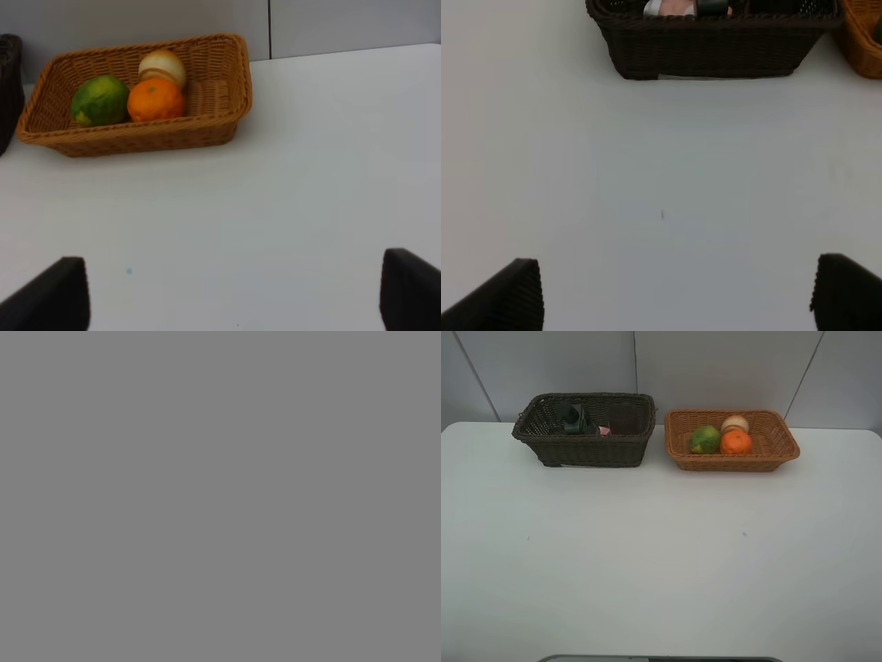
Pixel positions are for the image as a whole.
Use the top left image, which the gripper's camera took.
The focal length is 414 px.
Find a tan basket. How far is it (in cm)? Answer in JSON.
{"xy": [138, 134], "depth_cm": 49.3}
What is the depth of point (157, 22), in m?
0.632
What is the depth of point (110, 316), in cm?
39.9
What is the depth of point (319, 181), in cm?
48.9
